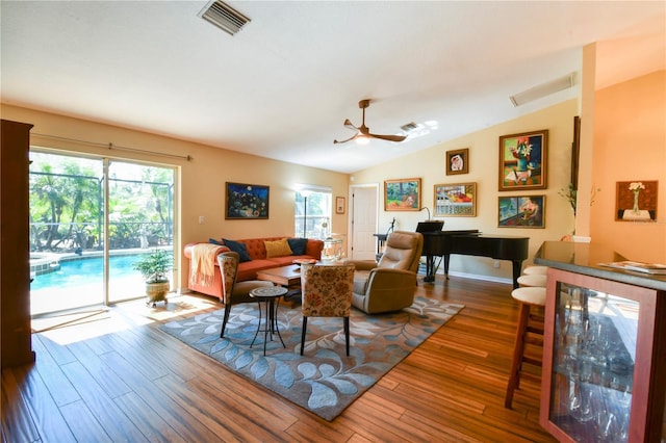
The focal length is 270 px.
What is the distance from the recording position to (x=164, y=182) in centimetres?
442

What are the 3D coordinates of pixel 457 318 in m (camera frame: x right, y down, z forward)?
(1.59, 1.24, 3.51)

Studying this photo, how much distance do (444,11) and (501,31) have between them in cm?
78

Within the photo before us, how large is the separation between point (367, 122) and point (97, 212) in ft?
13.7

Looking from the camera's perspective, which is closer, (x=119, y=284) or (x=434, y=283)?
(x=119, y=284)

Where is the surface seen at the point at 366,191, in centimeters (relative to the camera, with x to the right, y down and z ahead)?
(96, -84, 781)

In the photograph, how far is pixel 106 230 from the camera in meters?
3.80

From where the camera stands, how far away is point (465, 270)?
5.86m

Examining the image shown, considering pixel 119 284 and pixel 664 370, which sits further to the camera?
pixel 119 284

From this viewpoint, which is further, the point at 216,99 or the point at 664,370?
the point at 216,99

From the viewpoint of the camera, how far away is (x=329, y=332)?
9.94 ft

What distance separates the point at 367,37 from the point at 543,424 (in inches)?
123

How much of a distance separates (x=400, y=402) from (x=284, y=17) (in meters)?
3.03

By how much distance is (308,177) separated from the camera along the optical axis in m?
6.83

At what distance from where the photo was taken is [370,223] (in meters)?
7.74

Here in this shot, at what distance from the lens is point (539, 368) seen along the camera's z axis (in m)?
2.46

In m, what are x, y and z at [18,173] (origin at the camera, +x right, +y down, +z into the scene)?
(-2.66, -0.41, 2.32)

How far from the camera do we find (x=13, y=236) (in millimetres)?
2311

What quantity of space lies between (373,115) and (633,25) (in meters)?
2.92

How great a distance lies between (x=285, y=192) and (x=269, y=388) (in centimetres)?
466

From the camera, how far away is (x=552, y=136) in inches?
195

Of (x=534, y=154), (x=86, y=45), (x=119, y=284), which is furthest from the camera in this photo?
(x=534, y=154)

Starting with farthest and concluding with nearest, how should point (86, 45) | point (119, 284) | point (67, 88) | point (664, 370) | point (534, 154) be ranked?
1. point (534, 154)
2. point (119, 284)
3. point (67, 88)
4. point (86, 45)
5. point (664, 370)
